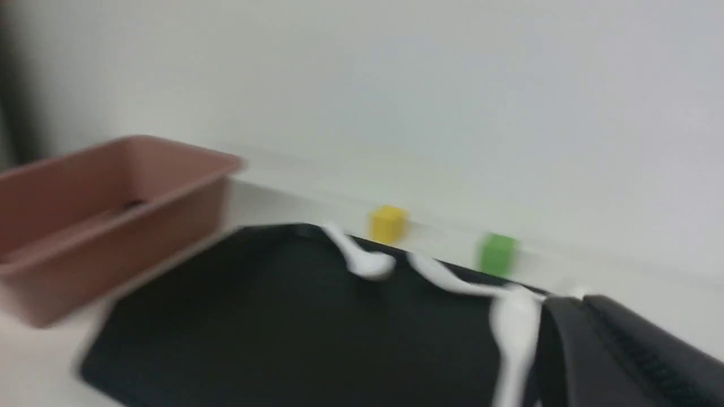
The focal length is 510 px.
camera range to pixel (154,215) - 56.0 cm.
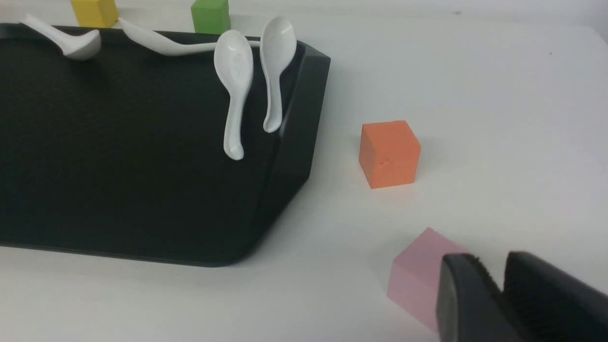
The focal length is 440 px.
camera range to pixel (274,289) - 27.6 cm.
